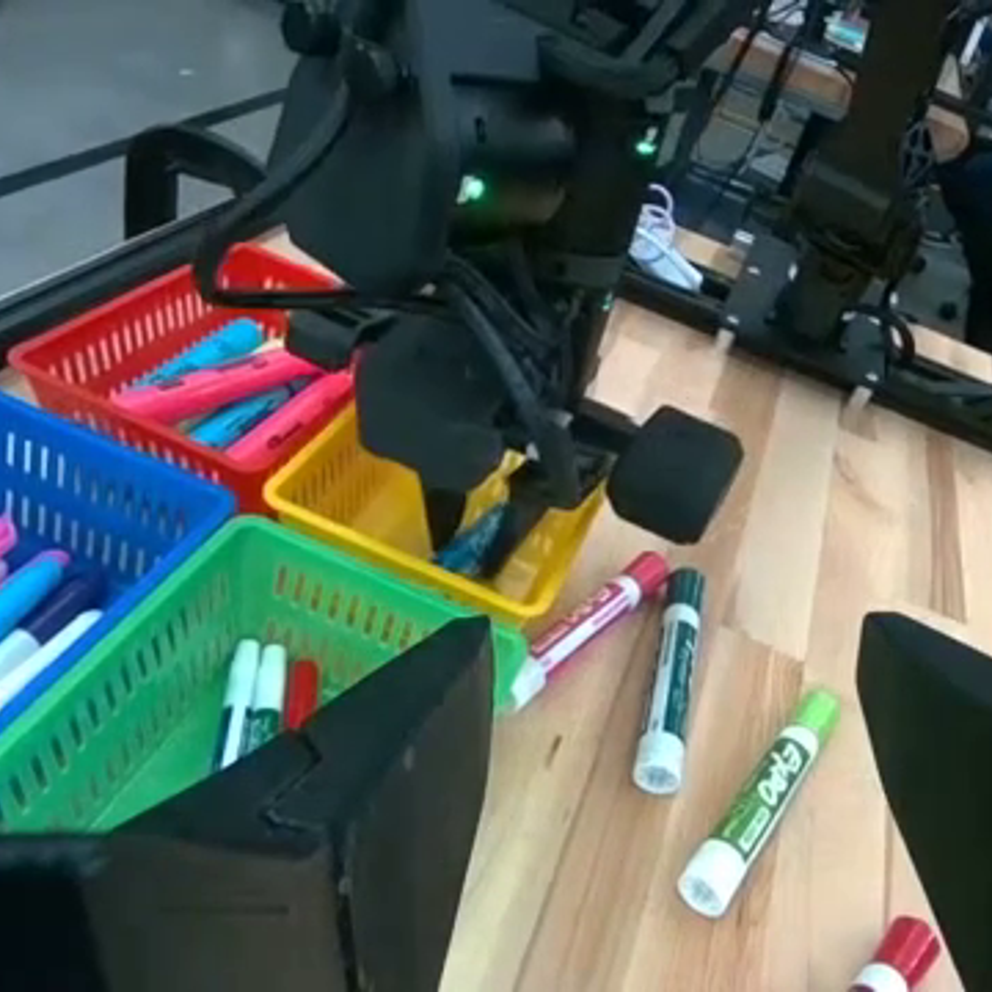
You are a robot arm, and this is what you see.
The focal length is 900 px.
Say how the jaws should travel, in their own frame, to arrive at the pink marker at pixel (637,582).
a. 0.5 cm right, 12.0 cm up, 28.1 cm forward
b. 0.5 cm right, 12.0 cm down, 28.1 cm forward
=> b
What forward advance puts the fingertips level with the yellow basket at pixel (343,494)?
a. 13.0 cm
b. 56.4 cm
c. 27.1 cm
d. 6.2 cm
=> c
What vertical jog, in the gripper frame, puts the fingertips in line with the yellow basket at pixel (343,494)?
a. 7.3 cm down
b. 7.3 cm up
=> a
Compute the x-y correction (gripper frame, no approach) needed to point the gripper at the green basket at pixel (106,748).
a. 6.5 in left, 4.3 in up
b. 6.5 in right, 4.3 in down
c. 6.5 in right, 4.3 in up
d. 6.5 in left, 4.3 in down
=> d
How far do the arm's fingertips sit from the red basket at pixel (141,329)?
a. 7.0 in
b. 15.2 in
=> b
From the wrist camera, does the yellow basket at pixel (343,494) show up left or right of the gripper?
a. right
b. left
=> b
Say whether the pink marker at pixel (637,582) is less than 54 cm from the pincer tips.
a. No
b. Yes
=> b
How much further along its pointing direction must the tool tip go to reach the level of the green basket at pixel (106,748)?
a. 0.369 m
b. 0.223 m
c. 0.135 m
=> c
